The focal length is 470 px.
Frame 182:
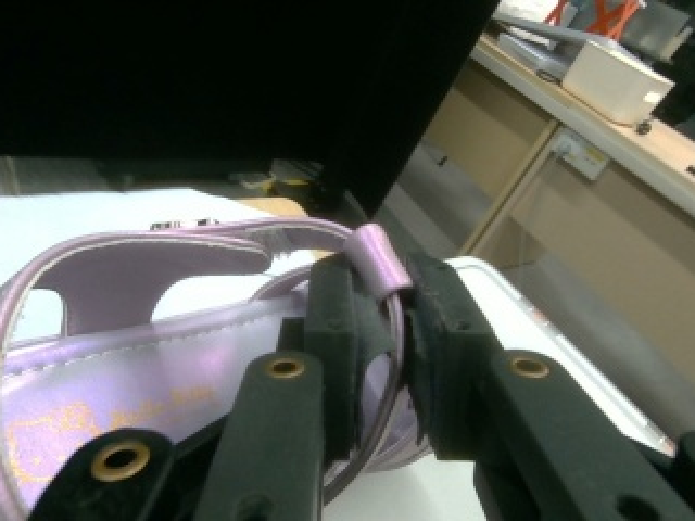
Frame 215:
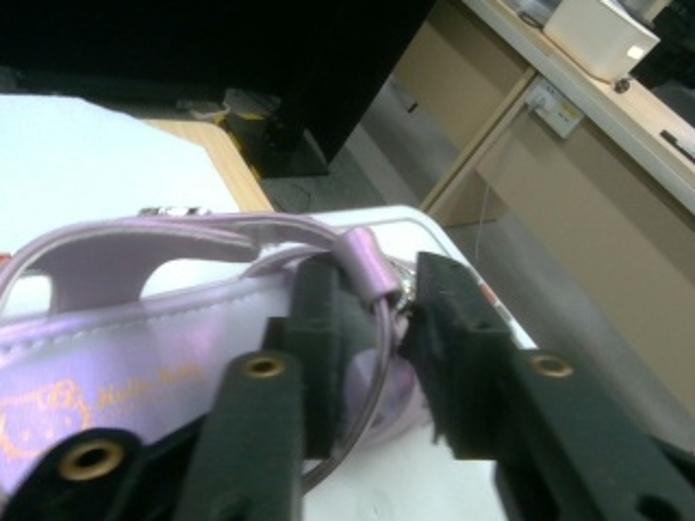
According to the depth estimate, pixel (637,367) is 193 cm from the camera.
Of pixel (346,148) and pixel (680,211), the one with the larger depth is pixel (346,148).
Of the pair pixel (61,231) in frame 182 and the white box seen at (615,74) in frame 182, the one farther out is the white box seen at (615,74) in frame 182.
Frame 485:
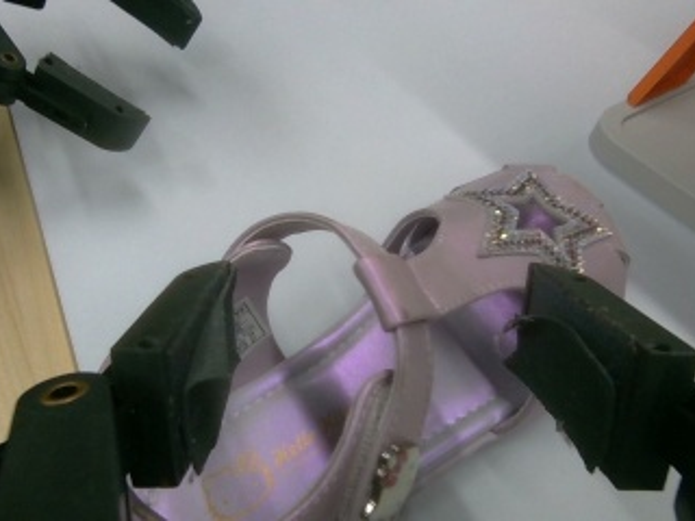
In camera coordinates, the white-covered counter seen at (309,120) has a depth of 24 cm.
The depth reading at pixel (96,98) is 17 cm.
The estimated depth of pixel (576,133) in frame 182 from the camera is 146 cm.
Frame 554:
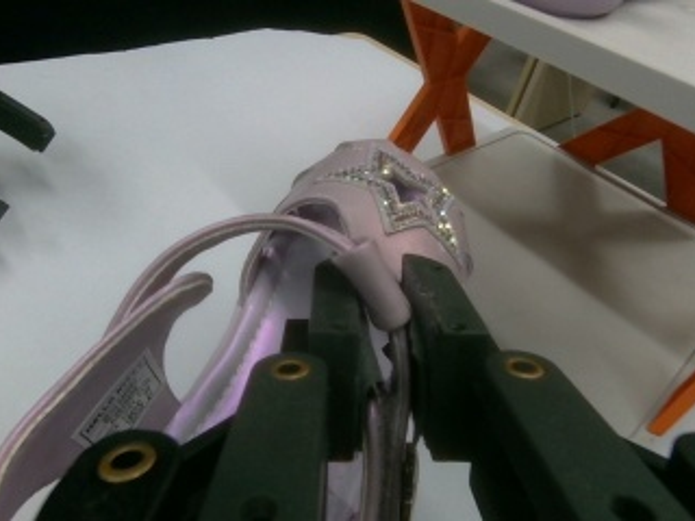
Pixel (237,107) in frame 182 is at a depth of 133 cm.
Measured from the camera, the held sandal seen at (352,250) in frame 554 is 9 cm away.
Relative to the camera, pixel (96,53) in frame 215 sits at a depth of 115 cm.
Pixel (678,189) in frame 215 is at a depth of 117 cm.
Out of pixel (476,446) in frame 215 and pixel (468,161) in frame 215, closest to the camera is pixel (476,446) in frame 215.
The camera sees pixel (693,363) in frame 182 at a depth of 133 cm.
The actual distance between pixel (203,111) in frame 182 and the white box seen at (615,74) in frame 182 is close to 120 cm.
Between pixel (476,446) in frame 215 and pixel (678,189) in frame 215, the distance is 136 cm.
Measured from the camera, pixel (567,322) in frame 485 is 8 cm away.
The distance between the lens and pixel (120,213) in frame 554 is 33 cm.
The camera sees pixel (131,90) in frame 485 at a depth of 25 cm.
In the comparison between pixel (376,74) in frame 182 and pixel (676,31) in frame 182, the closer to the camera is pixel (376,74) in frame 182.
